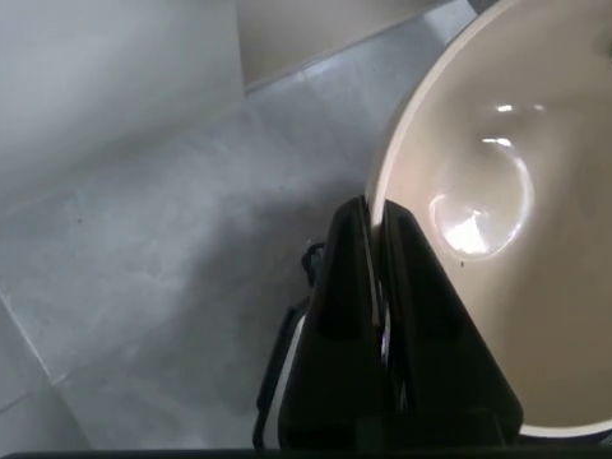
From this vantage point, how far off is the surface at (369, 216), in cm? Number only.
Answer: 11.0
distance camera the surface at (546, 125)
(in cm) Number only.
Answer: 15.8
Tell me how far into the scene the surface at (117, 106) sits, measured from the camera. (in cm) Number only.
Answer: 39.5
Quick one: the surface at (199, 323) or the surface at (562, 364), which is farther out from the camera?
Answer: surface at (199, 323)
